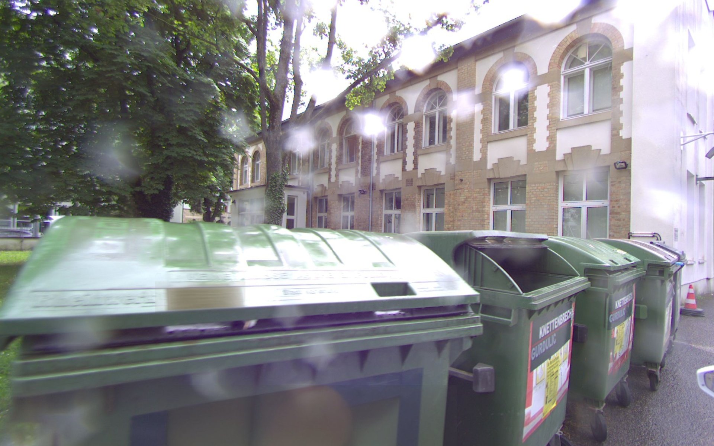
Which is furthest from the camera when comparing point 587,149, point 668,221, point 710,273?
point 710,273

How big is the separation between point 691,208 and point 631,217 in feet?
15.7

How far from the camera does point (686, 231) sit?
10026mm

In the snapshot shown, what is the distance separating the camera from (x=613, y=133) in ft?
30.1

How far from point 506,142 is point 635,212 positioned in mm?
3963

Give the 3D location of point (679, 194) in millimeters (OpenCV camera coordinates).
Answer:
(7994, -740, 9154)

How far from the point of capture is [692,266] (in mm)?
10607

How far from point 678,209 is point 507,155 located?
4.33 meters

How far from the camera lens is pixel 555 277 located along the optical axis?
101 inches

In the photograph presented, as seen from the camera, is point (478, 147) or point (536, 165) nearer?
point (536, 165)

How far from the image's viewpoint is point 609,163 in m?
9.25

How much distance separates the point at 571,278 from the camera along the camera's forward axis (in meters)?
2.59

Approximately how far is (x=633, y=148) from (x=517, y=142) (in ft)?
9.73

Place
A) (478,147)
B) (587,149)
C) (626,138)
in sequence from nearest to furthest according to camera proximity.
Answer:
(626,138) < (587,149) < (478,147)

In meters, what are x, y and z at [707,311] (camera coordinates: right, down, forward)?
(7.20, 1.70, 7.57)

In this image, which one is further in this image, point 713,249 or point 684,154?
point 713,249

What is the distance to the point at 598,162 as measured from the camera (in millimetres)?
9404

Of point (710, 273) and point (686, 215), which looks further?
point (710, 273)

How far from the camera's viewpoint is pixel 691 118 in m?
10.5

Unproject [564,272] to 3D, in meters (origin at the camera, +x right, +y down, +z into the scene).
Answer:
(1.42, 0.31, 2.53)

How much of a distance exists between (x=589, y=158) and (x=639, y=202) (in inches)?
61.3

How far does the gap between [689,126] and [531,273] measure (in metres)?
11.3

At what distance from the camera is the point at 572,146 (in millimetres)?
9750
